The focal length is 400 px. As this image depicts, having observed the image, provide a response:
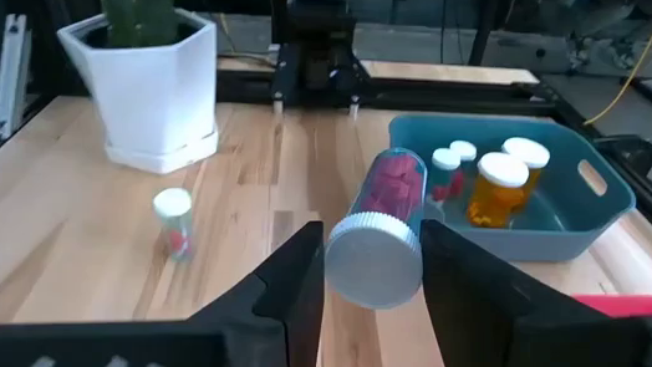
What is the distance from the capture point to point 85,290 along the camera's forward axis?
0.328m

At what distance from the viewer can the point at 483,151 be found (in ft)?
1.463

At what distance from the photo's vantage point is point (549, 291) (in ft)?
0.215

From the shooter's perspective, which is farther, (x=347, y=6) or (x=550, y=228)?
(x=347, y=6)

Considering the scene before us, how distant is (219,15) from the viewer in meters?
0.856

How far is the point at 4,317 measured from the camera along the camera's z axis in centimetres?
30.6

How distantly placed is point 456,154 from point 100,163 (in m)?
0.385

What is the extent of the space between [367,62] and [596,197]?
0.456m

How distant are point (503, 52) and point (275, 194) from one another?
128.94 inches

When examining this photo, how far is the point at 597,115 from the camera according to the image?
2456mm

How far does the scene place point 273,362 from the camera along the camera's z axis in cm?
5.4

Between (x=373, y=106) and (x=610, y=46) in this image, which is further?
(x=610, y=46)

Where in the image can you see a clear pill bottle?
(382, 229)

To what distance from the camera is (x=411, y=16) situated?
3.326 metres

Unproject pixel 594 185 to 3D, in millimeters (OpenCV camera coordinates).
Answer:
(262, 2, 383)

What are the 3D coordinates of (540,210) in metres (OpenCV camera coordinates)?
(0.234, 0.030, 0.431)

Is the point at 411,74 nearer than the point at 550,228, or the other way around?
the point at 550,228

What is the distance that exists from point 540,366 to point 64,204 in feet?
1.475
